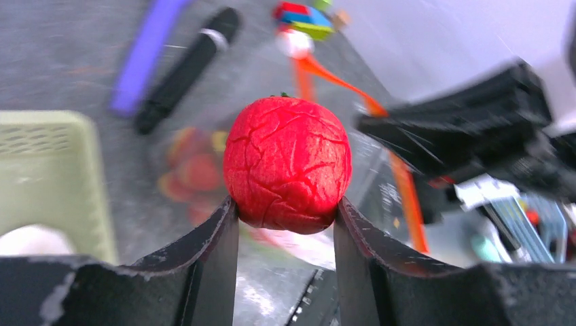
What's the length of the vector from point column 466, row 219 to point column 125, row 157?
Options: 76 cm | 40 cm | 146 cm | 279 cm
76 cm
In terms of distance from the camera, does point column 534, row 106 exceed point column 125, row 157?
Options: Yes | No
No
If I'm looking through this camera, how far away is point column 413, row 115?
Options: 51 cm | 24 cm
24 cm
distance camera point column 226, row 158
Options: 24 cm | 4 cm | 7 cm | 13 cm
13 cm
How long would a straight line from point column 413, row 115 to point column 367, row 15 be?
Options: 135 cm | 81 cm | 49 cm
49 cm
Ranking point column 466, row 219 and point column 437, row 258 by distance from the camera, which comes out farther?
Options: point column 466, row 219 | point column 437, row 258
point column 466, row 219
what depth is point column 367, row 15 at
Options: 34 cm | 217 cm | 117 cm | 63 cm
63 cm
